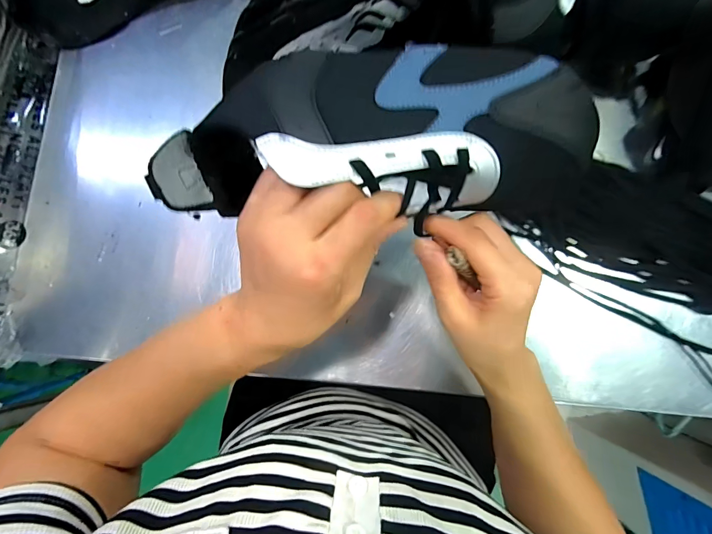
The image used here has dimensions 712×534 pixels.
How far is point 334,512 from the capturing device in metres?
0.216

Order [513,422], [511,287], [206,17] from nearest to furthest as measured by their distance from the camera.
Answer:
[511,287], [513,422], [206,17]

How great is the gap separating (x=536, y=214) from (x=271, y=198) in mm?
298

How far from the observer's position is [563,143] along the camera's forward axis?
199 mm

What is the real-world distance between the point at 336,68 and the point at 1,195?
48.3 cm

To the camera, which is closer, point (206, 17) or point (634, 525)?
point (206, 17)

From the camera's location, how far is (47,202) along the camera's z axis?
0.464 m

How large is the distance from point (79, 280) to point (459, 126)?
46.8 centimetres

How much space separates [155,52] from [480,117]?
0.473 m

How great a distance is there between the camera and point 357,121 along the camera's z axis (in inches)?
8.00

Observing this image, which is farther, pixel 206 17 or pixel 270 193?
pixel 206 17

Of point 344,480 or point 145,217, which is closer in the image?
point 344,480

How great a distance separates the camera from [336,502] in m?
0.221

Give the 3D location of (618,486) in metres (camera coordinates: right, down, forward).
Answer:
(0.579, 0.486, 0.826)

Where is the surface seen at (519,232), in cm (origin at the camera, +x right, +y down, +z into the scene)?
(18.2, -3.8, 41.6)

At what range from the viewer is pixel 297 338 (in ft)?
0.769

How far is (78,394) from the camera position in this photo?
272 millimetres

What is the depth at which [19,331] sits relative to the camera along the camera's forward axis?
0.437 m

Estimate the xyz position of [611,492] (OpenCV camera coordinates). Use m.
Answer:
(0.576, 0.507, 0.841)

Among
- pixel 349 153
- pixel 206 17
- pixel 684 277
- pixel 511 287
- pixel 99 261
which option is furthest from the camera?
pixel 206 17

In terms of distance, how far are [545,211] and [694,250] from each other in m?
0.160

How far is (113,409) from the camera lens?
0.847 feet

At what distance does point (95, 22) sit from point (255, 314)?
526mm
